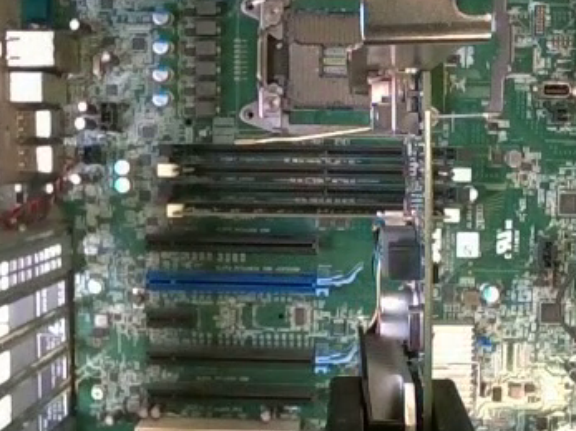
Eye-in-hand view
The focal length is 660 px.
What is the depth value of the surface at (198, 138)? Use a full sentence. The surface at (198, 138) sits 0.345 metres from the camera.
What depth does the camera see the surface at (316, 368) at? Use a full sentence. The picture puts the surface at (316, 368) at a depth of 0.337 metres.
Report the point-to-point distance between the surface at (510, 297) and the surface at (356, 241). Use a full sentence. The real-world distance between the surface at (510, 297) and the surface at (356, 241) is approximately 0.086 metres.
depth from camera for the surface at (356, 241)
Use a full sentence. In this image, the depth of the surface at (356, 241) is roughly 0.341 metres.
